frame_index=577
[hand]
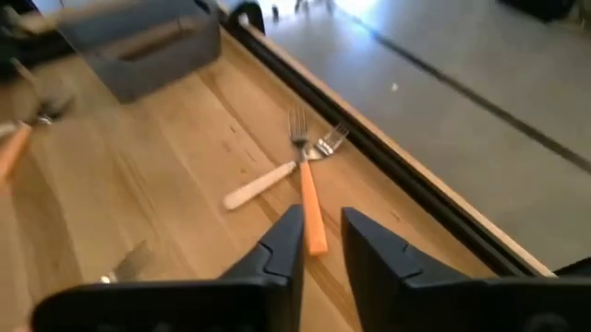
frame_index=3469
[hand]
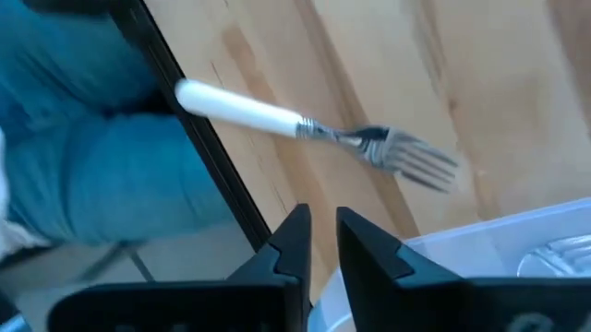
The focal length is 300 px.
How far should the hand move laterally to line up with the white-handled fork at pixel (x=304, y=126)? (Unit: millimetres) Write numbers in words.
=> eight millimetres left
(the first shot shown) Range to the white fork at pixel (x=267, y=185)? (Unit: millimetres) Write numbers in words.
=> three hundred forty-three millimetres
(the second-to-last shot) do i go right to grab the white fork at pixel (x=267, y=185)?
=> no
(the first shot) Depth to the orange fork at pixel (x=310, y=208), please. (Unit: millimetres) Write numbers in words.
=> three hundred fifteen millimetres
